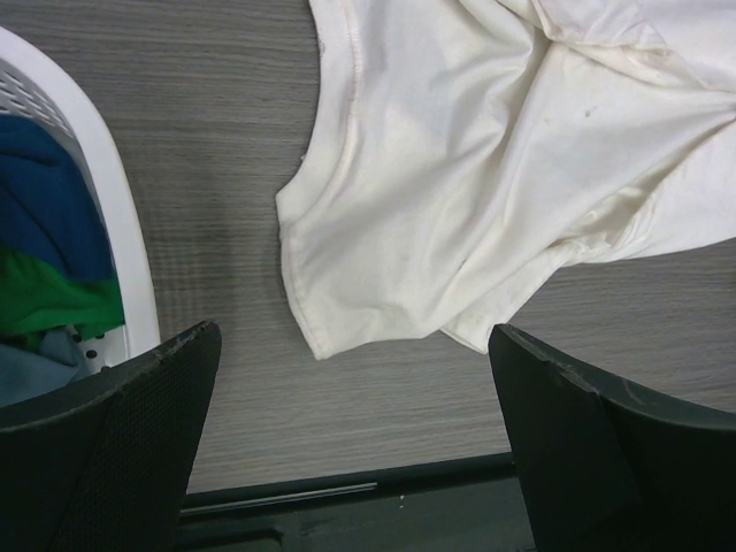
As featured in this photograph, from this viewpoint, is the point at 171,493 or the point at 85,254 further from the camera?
the point at 85,254

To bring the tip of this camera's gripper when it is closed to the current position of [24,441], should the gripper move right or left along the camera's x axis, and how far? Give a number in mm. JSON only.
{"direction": "left", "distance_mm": 44}

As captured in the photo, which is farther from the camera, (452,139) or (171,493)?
(452,139)

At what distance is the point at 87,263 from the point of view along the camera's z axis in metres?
0.236

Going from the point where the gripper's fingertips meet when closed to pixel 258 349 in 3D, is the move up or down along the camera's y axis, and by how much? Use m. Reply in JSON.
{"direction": "down", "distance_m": 0.026}

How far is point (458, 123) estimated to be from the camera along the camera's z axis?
308 mm

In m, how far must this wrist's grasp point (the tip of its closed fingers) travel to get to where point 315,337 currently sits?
0.123

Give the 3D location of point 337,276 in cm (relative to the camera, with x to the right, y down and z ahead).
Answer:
(-1.9, -0.1, 26.9)

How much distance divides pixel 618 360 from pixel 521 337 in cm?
27.7

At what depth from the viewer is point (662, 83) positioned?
344 millimetres

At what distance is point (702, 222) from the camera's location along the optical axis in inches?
14.24

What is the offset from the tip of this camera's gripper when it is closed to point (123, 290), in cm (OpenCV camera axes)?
(-9.9, -1.3, 3.7)

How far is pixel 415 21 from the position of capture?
0.973ft

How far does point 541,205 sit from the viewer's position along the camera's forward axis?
0.997 ft

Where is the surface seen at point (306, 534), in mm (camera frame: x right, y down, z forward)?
(-42, 172, 301)

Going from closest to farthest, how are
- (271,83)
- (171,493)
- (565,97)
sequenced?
(171,493)
(271,83)
(565,97)

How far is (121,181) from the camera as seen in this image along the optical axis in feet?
0.605

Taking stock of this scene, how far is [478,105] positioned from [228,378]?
247 mm

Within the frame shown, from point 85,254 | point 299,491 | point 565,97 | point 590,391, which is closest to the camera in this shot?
point 590,391

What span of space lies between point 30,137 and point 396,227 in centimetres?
19.7

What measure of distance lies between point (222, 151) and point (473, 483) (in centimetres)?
28.7

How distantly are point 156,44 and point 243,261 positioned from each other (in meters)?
0.136

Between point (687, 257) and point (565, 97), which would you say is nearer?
point (565, 97)

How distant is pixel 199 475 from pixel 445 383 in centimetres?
17.3

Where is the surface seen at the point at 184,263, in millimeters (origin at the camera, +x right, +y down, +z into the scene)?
(-112, -9, 272)

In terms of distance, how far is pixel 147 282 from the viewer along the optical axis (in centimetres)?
19.0

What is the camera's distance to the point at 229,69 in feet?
0.891
